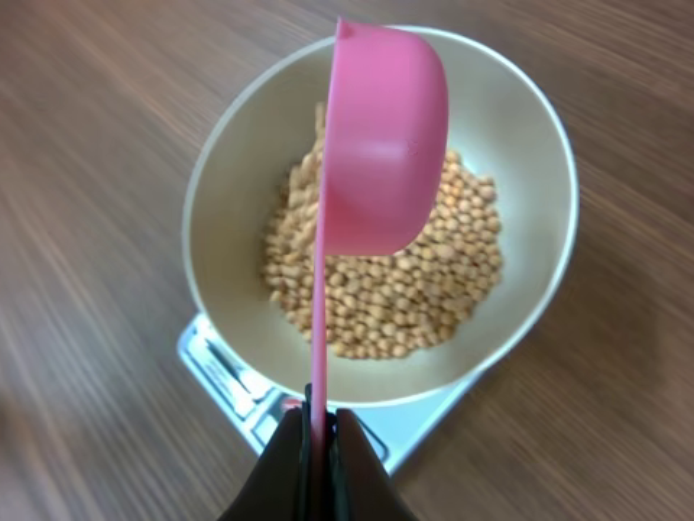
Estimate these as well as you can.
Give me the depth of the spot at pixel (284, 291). Depth: 24.8 cm.
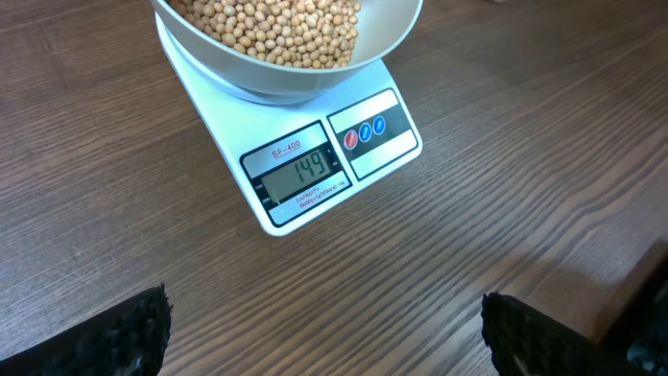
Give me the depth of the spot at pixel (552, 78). Depth: 38.6 cm.
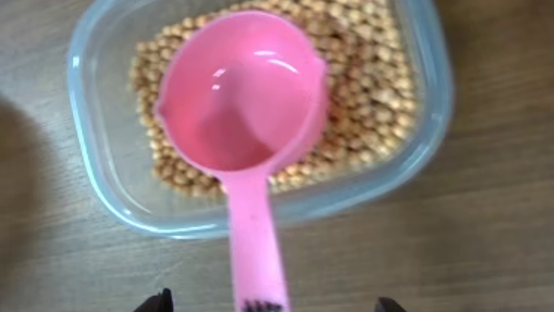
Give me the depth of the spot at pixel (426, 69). Depth: 17.7 cm.
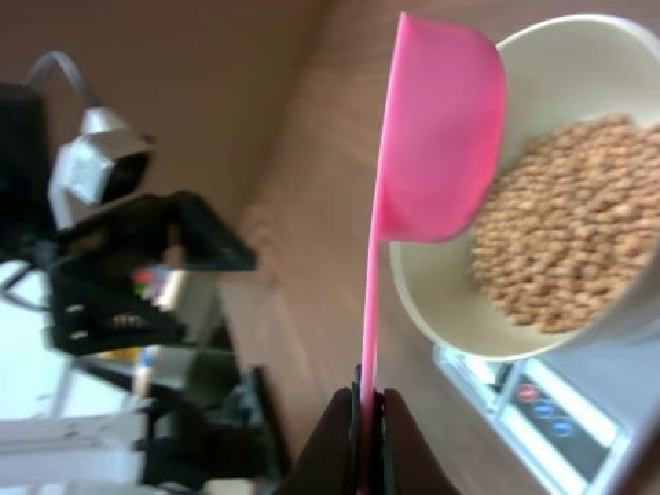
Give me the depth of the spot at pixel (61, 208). Depth: 31.6 cm.
